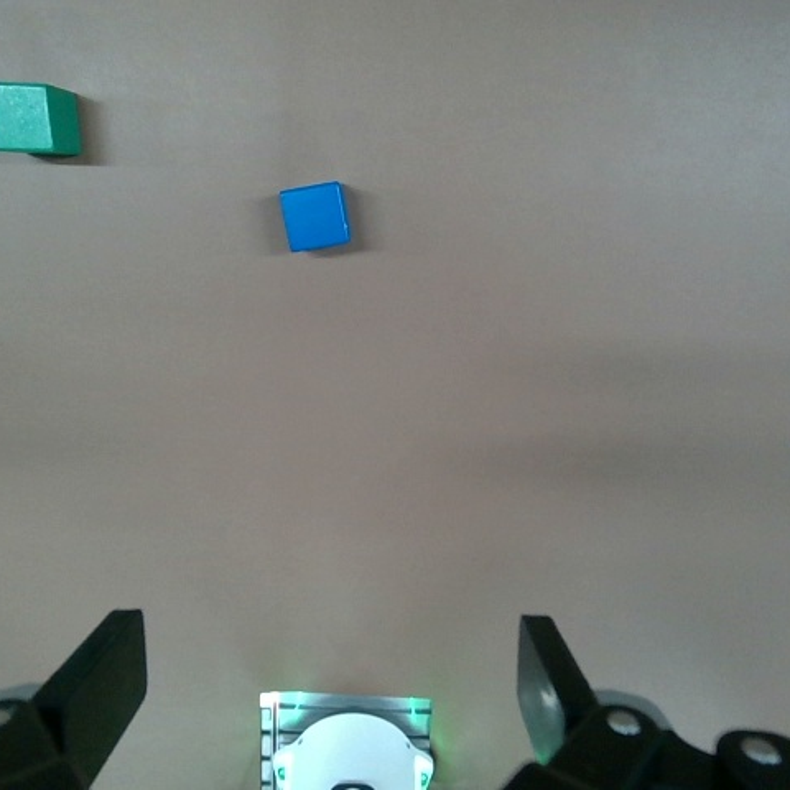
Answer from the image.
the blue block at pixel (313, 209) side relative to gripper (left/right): Left
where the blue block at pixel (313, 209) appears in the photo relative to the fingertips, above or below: Above
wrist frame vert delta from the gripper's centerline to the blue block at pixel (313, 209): Up by 170 mm
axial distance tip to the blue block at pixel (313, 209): 374 mm
